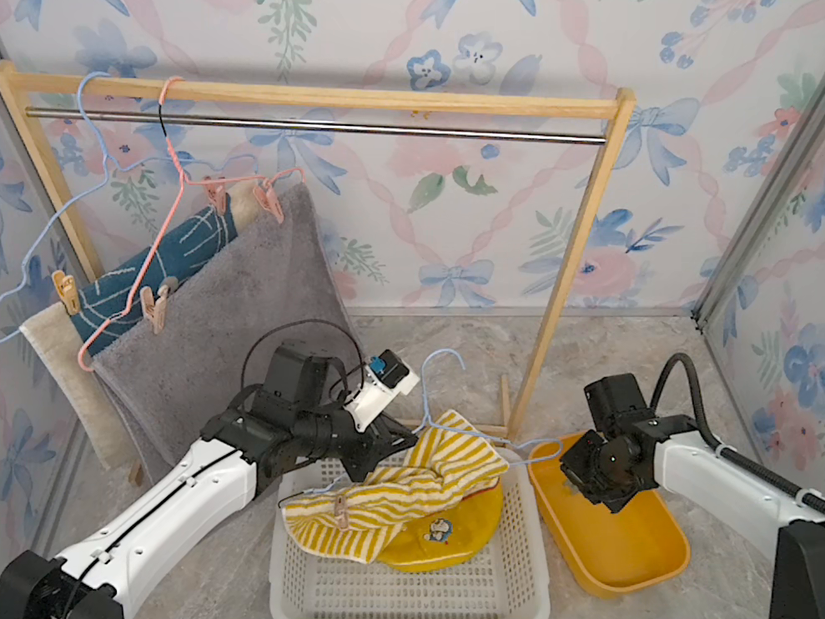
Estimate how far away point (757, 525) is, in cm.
52.9
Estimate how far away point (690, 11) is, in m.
0.85
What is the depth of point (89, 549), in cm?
46.4
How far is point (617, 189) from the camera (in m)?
1.05
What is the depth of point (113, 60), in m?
0.90
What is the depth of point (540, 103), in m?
0.57
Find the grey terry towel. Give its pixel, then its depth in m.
(274, 284), 0.850 m
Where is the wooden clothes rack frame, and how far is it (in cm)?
(12, 81), 60.3 cm
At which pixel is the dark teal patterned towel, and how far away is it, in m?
(108, 300), 0.731 m
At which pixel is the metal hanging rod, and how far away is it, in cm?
(54, 112), 63.2 cm
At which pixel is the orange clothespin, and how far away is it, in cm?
(65, 284), 66.6 cm
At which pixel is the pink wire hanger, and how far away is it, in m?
(129, 309), 0.655 m
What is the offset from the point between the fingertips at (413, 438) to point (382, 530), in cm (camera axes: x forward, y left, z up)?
7.1, 3.8, -13.4
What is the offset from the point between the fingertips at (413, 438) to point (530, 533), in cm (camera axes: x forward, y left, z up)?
4.9, -16.2, -13.3
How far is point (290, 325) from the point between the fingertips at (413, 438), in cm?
23.4
